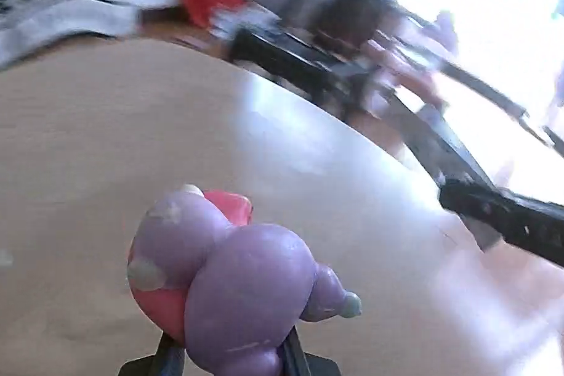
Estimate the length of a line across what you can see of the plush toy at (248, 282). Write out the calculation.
Real span ≈ 4.3 cm
Edge pixels: (185, 345), (297, 236)
Span in the image = √((297 - 185)² + (345 - 236)²) = 156 px
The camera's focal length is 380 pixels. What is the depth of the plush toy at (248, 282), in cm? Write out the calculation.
Depth = focal length × real span / span in the image = 380 × 4.3 / 156 = 10.5 cm
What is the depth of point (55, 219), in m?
0.253
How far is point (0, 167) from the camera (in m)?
0.280
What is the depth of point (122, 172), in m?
0.301
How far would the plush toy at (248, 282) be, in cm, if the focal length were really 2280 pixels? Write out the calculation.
Depth = focal length × real span / span in the image = 2280 × 4.3 / 156 = 62.8 cm
